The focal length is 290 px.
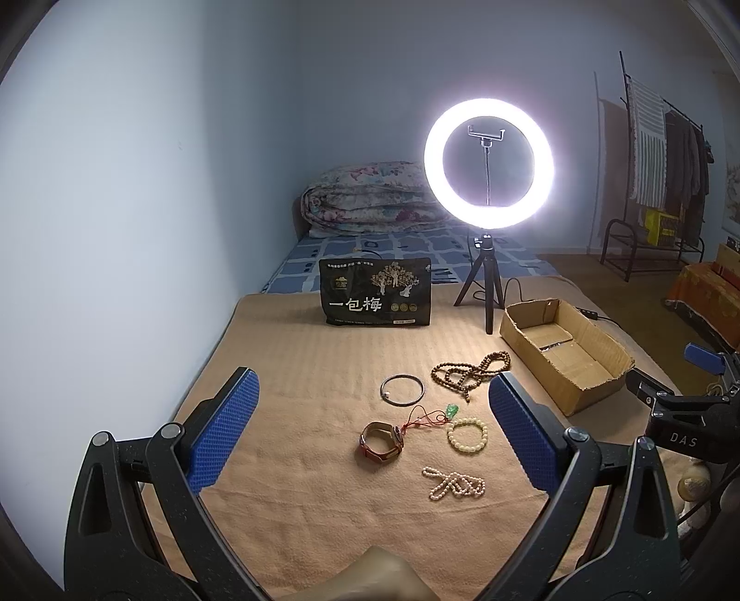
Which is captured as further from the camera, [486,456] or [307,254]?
[307,254]

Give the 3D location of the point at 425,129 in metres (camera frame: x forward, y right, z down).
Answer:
(1.467, 0.318, -0.960)

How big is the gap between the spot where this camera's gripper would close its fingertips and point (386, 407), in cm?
31.3

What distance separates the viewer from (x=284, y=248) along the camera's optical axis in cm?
111.0

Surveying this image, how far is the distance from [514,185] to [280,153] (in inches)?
36.84

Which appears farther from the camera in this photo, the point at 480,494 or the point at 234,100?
the point at 234,100

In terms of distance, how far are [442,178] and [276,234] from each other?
719 millimetres

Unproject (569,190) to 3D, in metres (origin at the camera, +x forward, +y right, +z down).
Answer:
(1.635, 1.458, -0.747)

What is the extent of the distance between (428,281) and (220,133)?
63.1 cm

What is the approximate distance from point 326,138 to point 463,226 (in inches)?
37.15

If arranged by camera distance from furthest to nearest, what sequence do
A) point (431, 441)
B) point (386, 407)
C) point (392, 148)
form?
point (392, 148) → point (386, 407) → point (431, 441)

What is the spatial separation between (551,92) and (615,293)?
1402mm

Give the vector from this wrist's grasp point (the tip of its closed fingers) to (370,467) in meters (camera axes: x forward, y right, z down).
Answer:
(0.186, -0.001, 0.191)

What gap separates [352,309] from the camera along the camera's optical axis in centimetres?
60.8

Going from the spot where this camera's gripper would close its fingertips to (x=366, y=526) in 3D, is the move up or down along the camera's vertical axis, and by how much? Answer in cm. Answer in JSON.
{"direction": "down", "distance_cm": 23.1}

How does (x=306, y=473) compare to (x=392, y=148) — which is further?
(x=392, y=148)

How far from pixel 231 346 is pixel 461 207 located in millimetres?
553

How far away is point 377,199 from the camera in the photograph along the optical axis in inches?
48.86

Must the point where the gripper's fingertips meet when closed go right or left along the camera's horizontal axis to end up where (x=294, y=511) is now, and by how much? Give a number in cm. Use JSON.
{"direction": "left", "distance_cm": 9.1}

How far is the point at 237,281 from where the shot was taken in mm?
704

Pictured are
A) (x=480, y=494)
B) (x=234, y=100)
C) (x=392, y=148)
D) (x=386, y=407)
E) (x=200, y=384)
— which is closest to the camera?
(x=480, y=494)

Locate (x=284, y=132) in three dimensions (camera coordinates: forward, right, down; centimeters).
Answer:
(108.0, -38.6, -70.4)

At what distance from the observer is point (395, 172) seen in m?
1.192

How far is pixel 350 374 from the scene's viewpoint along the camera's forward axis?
483 millimetres

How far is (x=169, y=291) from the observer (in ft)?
1.381

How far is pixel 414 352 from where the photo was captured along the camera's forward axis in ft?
1.718

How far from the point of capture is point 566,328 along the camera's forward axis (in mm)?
514
